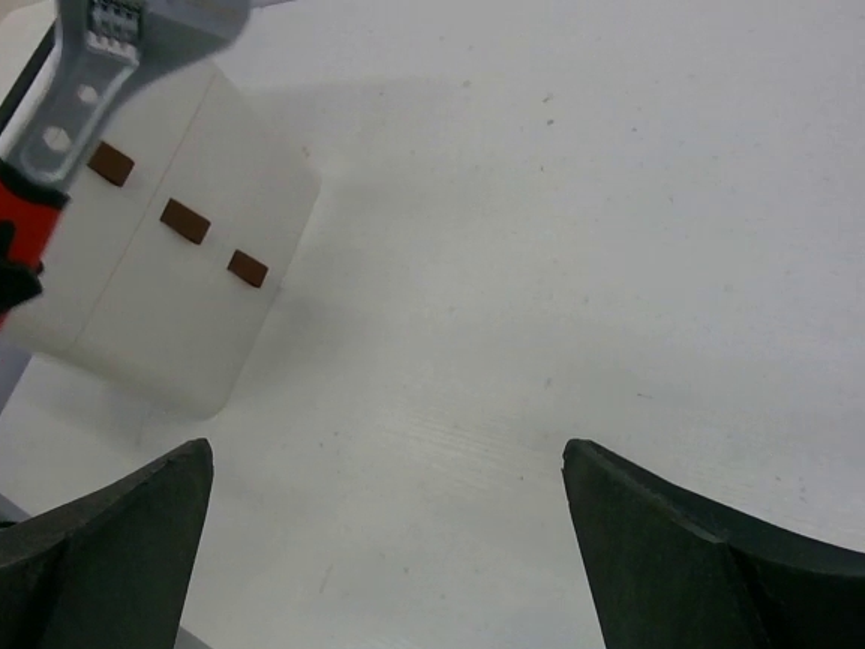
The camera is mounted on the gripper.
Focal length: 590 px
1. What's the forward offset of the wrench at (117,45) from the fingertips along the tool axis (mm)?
156 millimetres
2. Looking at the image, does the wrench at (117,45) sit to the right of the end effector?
Nope
